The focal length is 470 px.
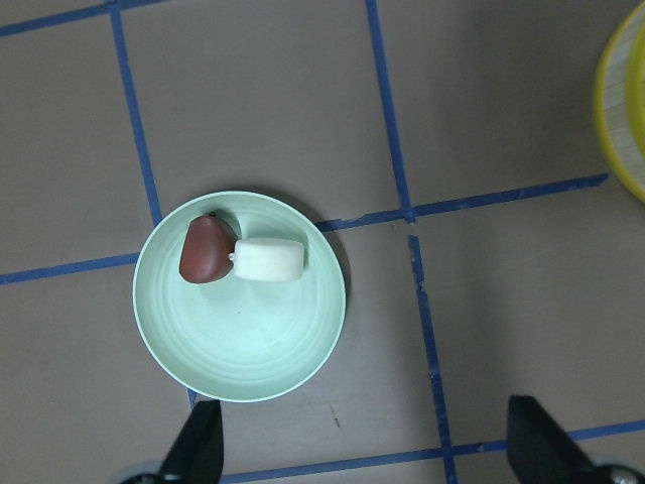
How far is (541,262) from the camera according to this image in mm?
448

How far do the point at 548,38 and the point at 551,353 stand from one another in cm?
29.4

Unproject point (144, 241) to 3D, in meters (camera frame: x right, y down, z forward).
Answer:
(-0.185, 0.001, 0.469)

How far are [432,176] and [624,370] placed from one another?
269mm

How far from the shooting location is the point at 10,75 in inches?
17.72

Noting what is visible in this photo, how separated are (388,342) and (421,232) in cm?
11.5

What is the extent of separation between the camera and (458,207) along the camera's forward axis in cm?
44.4

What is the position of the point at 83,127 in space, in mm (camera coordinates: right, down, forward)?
(-239, -109, 455)

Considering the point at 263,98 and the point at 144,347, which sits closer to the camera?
the point at 263,98

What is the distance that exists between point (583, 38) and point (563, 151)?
99mm

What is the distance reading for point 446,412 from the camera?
479 millimetres

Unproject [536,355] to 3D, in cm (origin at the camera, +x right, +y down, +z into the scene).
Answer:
(20.3, 11.3, 46.3)

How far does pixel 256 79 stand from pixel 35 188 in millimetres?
245

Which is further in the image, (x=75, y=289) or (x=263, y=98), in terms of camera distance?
(x=75, y=289)

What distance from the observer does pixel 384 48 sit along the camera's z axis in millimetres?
427

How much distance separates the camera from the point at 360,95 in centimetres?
43.6

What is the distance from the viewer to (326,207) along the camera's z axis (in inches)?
17.83

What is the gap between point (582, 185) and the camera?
1.427 feet

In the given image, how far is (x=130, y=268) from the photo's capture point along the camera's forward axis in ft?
1.556

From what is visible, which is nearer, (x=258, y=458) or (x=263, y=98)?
(x=263, y=98)

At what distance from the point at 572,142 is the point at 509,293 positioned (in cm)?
15.1
